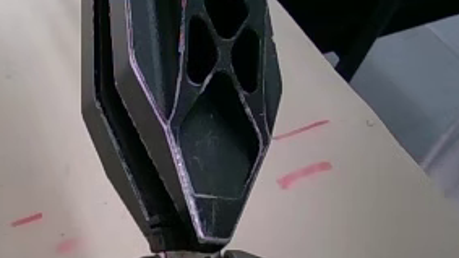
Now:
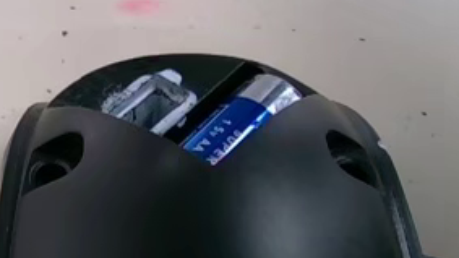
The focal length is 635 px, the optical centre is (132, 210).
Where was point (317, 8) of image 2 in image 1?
hidden
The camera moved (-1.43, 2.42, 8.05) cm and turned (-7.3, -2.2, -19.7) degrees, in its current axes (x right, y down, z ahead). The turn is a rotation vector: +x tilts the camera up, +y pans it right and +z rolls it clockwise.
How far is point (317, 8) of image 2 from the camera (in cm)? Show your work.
Match in image 1: hidden, so can't triangulate
Depth ≈ 14.7 cm
